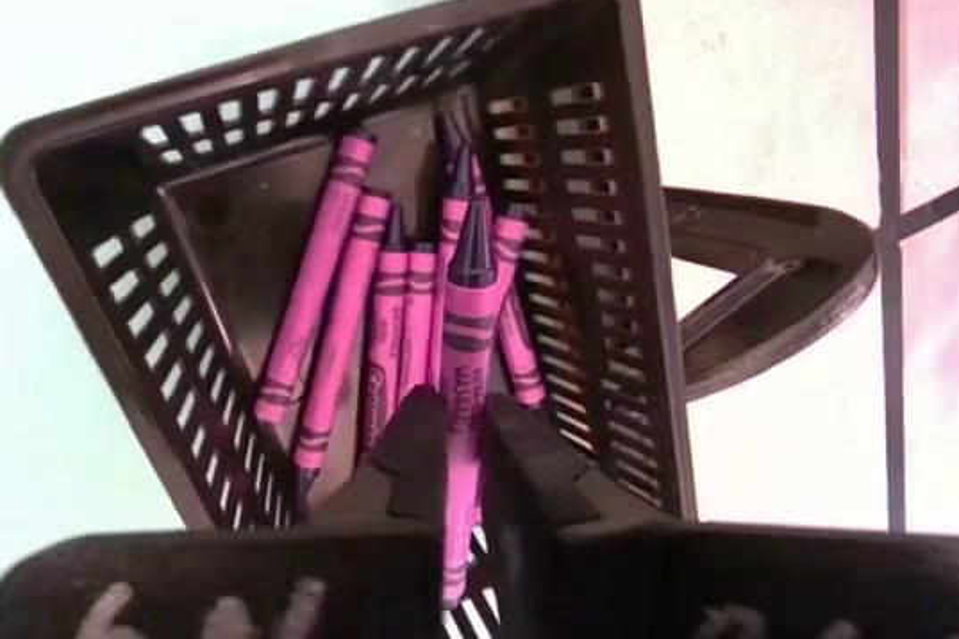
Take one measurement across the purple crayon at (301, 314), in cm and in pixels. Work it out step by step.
Physical span ≈ 8.0 cm
Edge pixels: (266, 423), (362, 130)
Span in the image = sqrt((362 - 266)^2 + (423 - 130)^2) = 308 px
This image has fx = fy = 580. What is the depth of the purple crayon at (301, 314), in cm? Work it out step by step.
Depth = focal length * physical span / span in the image = 580 * 8.0 / 308 = 15.1 cm
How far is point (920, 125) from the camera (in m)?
1.110
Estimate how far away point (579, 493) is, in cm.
6.9
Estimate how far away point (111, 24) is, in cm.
12.8
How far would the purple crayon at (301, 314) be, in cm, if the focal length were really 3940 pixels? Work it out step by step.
Depth = focal length * physical span / span in the image = 3940 * 8.0 / 308 = 102.3 cm
